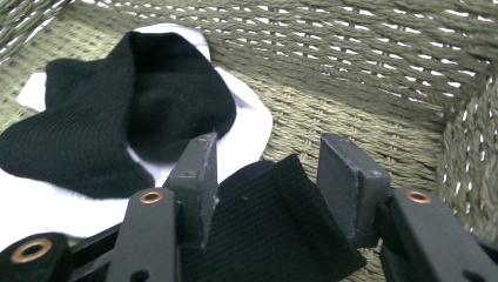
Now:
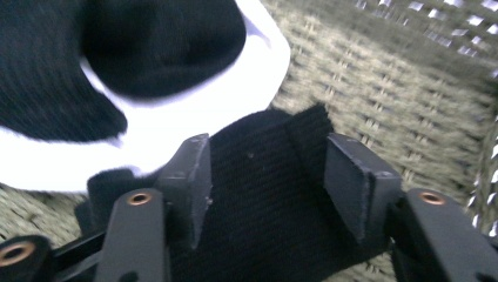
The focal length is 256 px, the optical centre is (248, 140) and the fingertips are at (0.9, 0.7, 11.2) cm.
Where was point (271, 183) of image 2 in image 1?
[264, 218]
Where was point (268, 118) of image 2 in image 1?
[258, 168]
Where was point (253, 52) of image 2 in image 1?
[244, 119]
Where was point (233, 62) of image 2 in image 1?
[229, 129]
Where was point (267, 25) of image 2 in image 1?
[253, 99]
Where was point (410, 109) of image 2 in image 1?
[375, 149]
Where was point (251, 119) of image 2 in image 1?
[245, 170]
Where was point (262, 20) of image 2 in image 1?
[249, 96]
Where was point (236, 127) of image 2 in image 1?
[234, 178]
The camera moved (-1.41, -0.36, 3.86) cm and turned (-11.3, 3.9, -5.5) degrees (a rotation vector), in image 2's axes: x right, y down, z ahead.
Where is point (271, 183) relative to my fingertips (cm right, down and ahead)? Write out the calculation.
Match in image 1: (264, 218)
Lens distortion: small
With the camera's turn undone = (264, 218) rotated by (11.3, -3.9, 5.5) degrees = (241, 166)
Shift in x = 241 - 271 = -30 px
Pixels from centre = 241 - 248 = -7 px
Depth = (focal length * move right - pixels from centre * move ahead) / shift = (256 * (-1.41) - (-7) * 3.86) / (-30) = (-360.96 - (-27.02)) / (-30) = -333.94 / (-30) = 11.1 cm
Right of the camera = (x - centre x) * depth / focal length = (271 - 248) * 11.1 / 256 = 1.0 cm
Down from the camera = (y - centre y) * depth / focal length = (183 - 140) * 11.1 / 256 = 1.9 cm
From the fingertips = (right, down, depth) - fingertips = (1.0, 1.9, 11.1) - (0.9, 0.7, 11.2) = (0.1, 1.2, -0.1) cm
Between the fingers? maybe
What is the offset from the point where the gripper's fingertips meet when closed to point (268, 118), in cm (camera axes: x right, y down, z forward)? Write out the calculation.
Match in image 1: (258, 168)
Lens distortion: small
With the camera's turn undone = (258, 168) rotated by (11.3, -3.9, 5.5) degrees = (240, 117)
Shift in x = 240 - 268 = -28 px
Pixels from centre = 240 - 248 = -8 px
Depth = (focal length * move right - pixels from centre * move ahead) / shift = (256 * (-1.41) - (-8) * 3.86) / (-28) = (-360.96 - (-30.88)) / (-28) = -330.08 / (-28) = 11.8 cm
Right of the camera = (x - centre x) * depth / focal length = (268 - 248) * 11.8 / 256 = 0.9 cm
Down from the camera = (y - centre y) * depth / focal length = (118 - 140) * 11.8 / 256 = -1.0 cm
From the fingertips = (right, down, depth) - fingertips = (0.9, -1.0, 11.8) - (0.9, 0.7, 11.2) = (0.0, -1.7, 0.6) cm
Between the fingers? maybe
